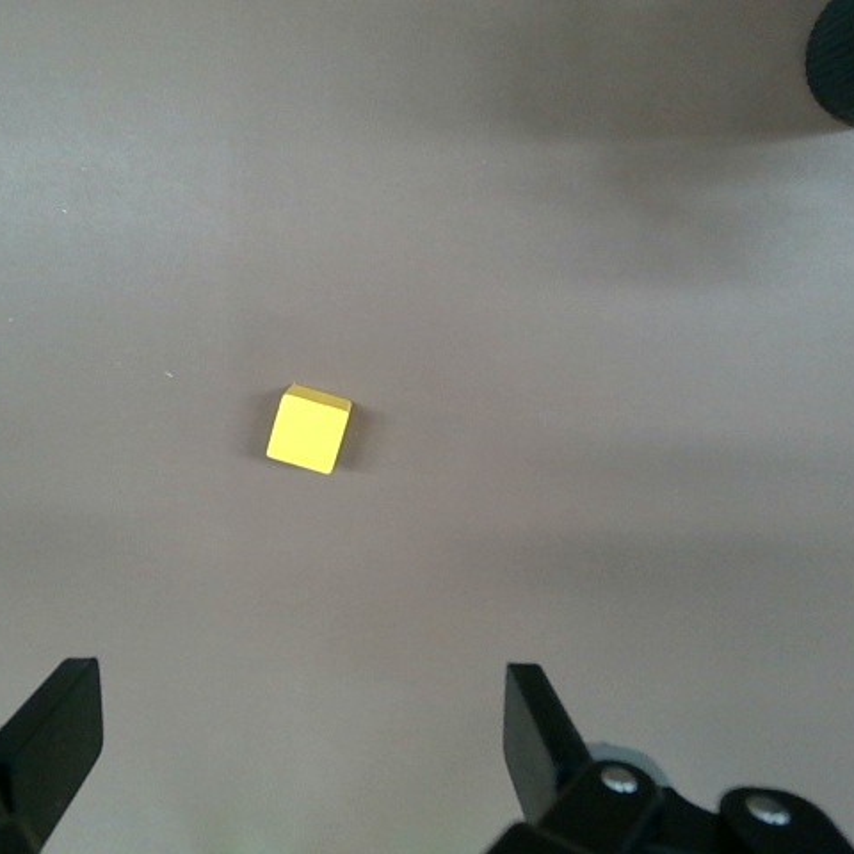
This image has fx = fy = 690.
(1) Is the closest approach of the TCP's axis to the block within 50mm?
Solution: yes
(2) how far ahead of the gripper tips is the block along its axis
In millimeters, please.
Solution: roughly 339mm
